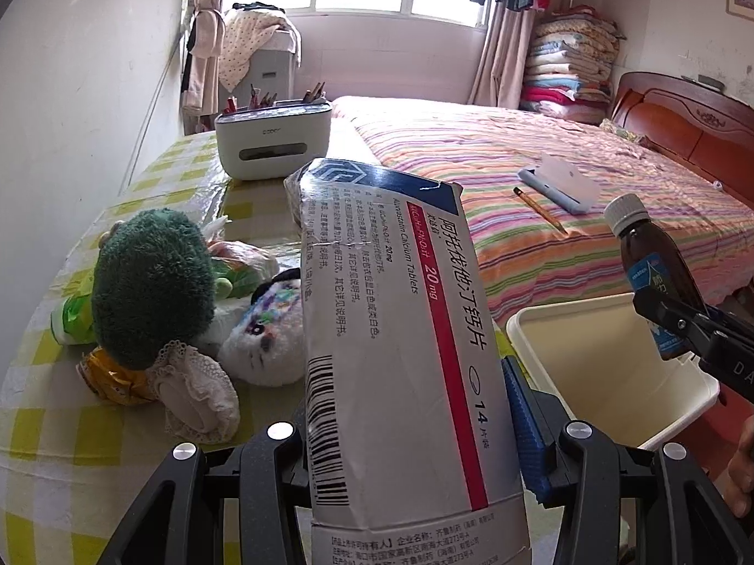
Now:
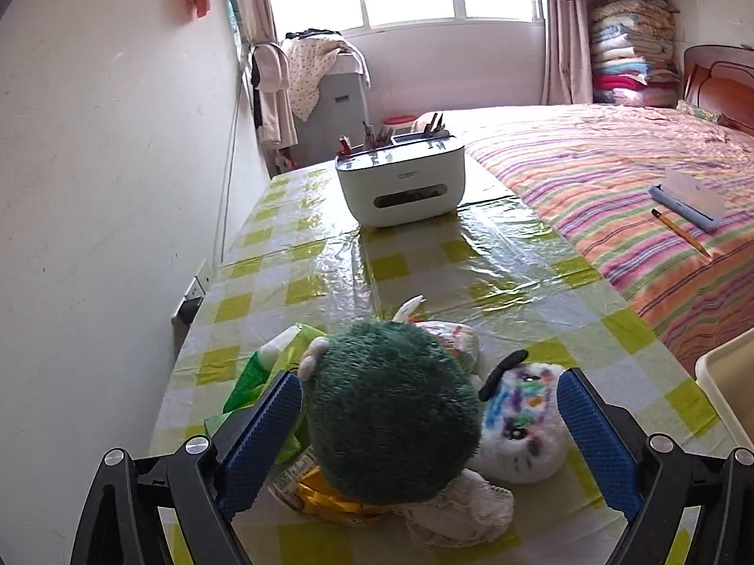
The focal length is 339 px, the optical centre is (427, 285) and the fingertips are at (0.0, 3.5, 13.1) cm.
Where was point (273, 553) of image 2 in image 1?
[72, 431]
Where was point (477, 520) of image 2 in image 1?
[192, 395]
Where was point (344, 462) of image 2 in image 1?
[97, 306]
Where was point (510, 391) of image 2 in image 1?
[267, 296]
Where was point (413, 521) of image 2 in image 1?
[166, 407]
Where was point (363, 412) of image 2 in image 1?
[117, 263]
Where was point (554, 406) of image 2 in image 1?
[297, 309]
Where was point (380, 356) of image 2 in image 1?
[142, 224]
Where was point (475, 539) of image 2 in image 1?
[209, 432]
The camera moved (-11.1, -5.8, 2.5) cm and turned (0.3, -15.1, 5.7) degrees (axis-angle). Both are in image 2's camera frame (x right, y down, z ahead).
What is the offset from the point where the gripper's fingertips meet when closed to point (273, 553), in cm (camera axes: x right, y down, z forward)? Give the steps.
Match in image 1: (72, 431)
Lens distortion: too large to triangulate
Depth by eye ≈ 17.2 cm
Right of the camera ≈ -11.5 cm
Down from the camera ≈ 19.9 cm
Offset = (right, down, depth) - fingertips = (-11.5, 19.9, 17.2) - (0.0, 3.5, 13.1) = (-11.5, 16.4, 4.1) cm
Would the fingertips close on that exact spot? no
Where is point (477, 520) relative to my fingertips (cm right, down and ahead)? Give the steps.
Match in image 1: (192, 395)
Lens distortion: too large to triangulate
Depth by eye ≈ 15.4 cm
Right of the camera ≈ 2.8 cm
Down from the camera ≈ 13.1 cm
Offset = (right, down, depth) - fingertips = (2.8, 13.1, 15.4) - (0.0, 3.5, 13.1) = (2.8, 9.6, 2.3) cm
Would the fingertips close on that exact spot? no
